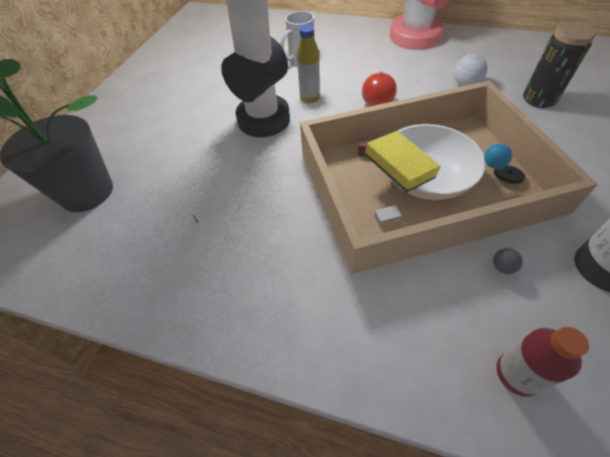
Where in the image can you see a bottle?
(542,360)

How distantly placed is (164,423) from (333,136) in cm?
90.0

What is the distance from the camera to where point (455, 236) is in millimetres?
567

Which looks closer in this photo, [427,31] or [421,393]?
[421,393]

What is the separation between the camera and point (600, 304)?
0.525 meters

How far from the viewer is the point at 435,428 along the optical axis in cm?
44.4

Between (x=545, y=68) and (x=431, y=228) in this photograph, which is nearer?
(x=431, y=228)

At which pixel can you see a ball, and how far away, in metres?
(498, 155), 0.594 metres

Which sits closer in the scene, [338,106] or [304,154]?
[304,154]

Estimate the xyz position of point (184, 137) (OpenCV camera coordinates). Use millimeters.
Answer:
(-265, -202, 794)

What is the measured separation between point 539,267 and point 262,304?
1.428 ft

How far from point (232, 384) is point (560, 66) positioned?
831mm

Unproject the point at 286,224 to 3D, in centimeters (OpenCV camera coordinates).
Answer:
(-3.2, -0.7, 63.9)

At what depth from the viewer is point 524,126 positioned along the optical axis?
656 millimetres

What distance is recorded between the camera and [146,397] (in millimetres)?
1049

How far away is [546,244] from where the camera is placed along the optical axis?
1.930ft

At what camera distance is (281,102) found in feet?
2.596

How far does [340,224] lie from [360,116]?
0.258m

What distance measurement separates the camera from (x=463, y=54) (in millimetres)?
931
